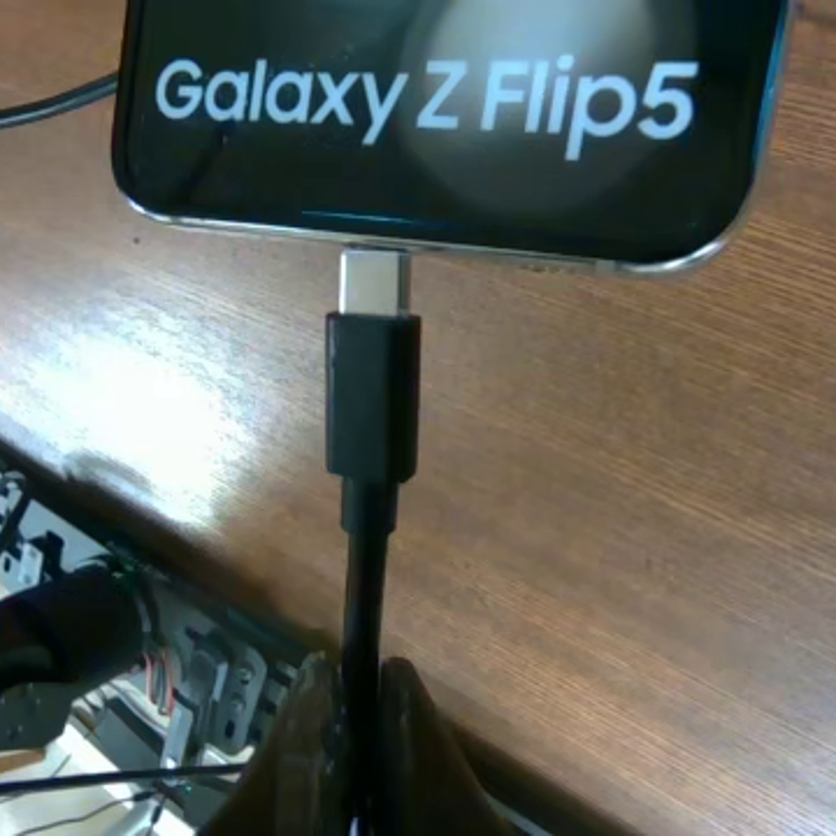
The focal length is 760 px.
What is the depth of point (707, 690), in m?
0.305
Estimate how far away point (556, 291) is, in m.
0.312
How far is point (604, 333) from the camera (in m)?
0.305
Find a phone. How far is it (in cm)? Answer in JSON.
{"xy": [502, 126], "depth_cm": 7.3}
